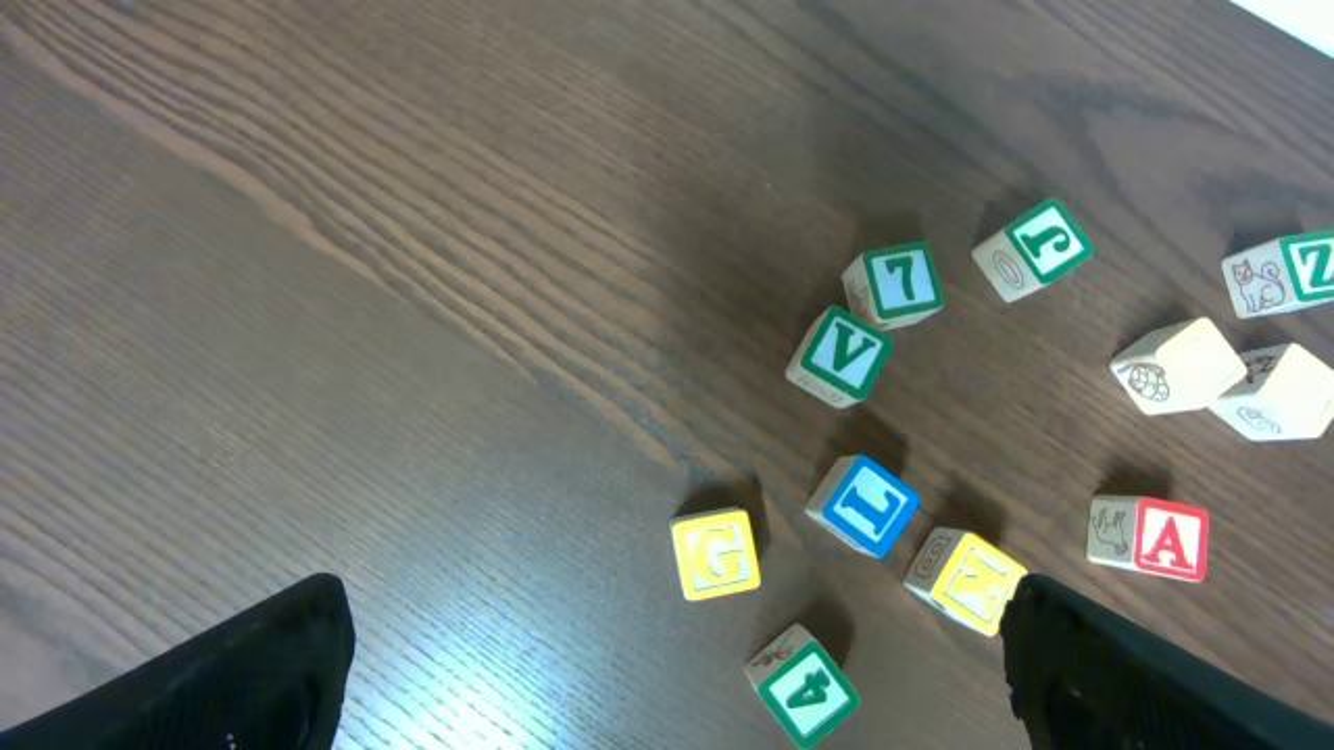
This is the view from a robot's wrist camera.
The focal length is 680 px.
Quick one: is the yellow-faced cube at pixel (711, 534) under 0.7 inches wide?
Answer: No
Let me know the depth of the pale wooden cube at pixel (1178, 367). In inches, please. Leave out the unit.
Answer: 11.0
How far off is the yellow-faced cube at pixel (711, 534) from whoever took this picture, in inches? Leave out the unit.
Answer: 10.3
